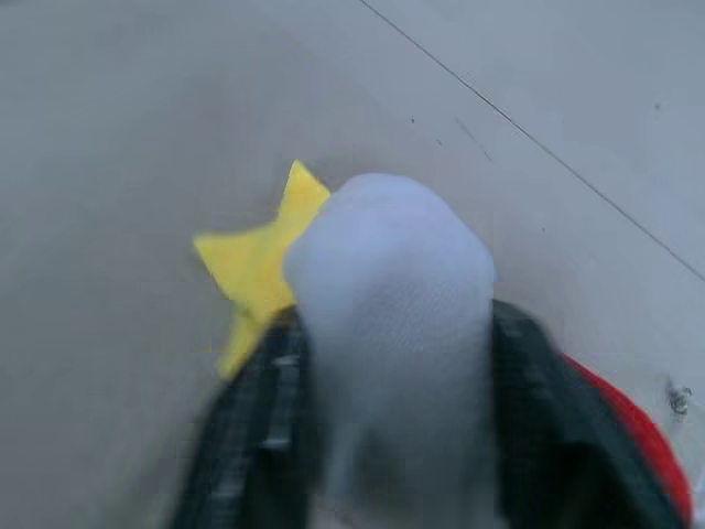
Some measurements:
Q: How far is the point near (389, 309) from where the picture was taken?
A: approximately 7.6 cm
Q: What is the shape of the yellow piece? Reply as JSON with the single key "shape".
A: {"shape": "pointed, like part of a star"}
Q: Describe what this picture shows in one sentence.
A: A blurry close-up shows dark gripper fingers around a soft-looking whitish object, with yellow and red pieces showing on either side, above a plain grey surface.
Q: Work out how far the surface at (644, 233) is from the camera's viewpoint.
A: approximately 16.9 cm
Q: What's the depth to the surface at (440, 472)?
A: approximately 7.4 cm
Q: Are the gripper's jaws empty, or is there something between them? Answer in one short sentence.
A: There is something between the jaws.
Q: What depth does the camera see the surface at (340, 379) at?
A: approximately 7.6 cm
